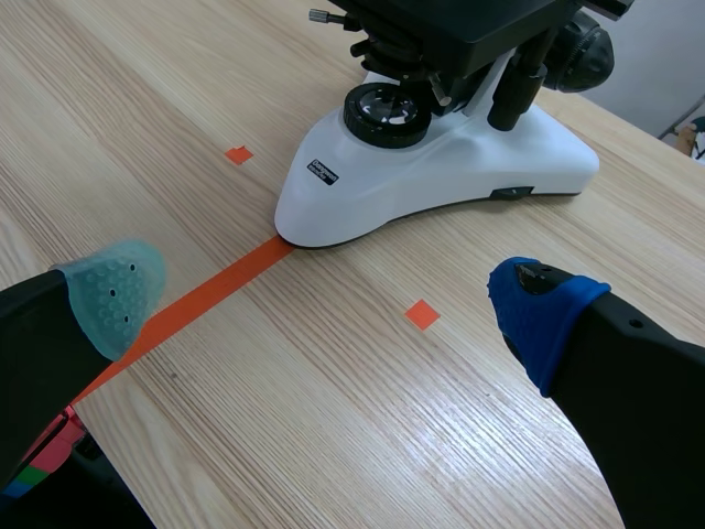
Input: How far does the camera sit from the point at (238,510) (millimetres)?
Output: The point at (238,510) sits about 234 mm away.
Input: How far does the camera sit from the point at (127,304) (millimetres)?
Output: The point at (127,304) sits about 101 mm away.
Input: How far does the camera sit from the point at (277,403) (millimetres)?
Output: The point at (277,403) sits about 269 mm away.
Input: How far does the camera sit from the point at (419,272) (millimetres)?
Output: The point at (419,272) sits about 342 mm away.
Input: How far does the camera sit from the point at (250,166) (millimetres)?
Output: The point at (250,166) sits about 381 mm away.
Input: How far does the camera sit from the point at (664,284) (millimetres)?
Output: The point at (664,284) sits about 374 mm away.
